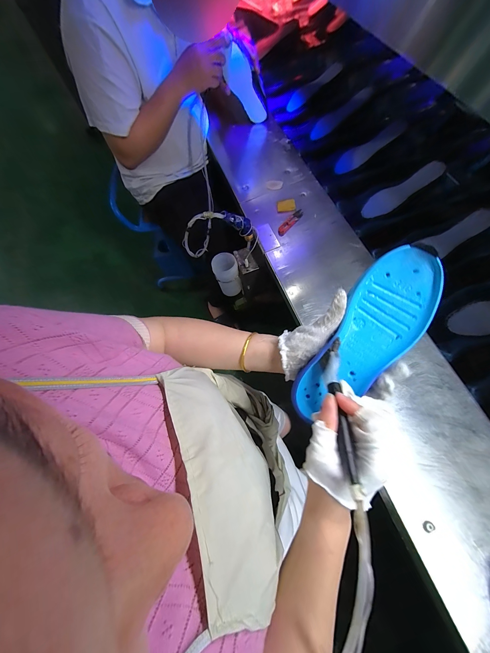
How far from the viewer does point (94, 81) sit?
0.607 metres

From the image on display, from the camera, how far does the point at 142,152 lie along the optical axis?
0.769m

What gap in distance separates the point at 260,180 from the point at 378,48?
0.987 meters

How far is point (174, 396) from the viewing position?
25.6cm

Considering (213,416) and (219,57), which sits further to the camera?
(219,57)

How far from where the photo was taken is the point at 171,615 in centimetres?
16.9

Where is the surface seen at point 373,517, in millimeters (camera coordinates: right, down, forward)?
(302, 451, 605)

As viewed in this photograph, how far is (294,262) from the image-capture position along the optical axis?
2.265 feet

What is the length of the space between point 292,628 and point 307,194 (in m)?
0.853

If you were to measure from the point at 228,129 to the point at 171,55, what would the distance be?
0.828ft

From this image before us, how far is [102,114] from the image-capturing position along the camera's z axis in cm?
66.5

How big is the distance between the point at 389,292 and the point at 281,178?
2.098 feet

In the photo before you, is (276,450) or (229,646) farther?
(276,450)

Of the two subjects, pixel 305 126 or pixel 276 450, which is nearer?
pixel 276 450

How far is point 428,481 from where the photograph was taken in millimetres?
458

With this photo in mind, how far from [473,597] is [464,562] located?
44 millimetres

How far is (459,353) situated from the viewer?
0.582m

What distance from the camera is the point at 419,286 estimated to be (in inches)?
11.50

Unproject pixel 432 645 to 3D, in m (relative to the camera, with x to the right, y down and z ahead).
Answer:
(0.594, 1.014, 0.816)

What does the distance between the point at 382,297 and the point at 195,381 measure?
0.243 metres

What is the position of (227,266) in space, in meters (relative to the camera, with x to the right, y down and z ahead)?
(-0.050, -0.175, 0.751)

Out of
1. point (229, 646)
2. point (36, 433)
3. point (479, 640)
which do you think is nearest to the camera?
point (36, 433)

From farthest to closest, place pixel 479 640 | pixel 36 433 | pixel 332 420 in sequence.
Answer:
pixel 479 640
pixel 332 420
pixel 36 433
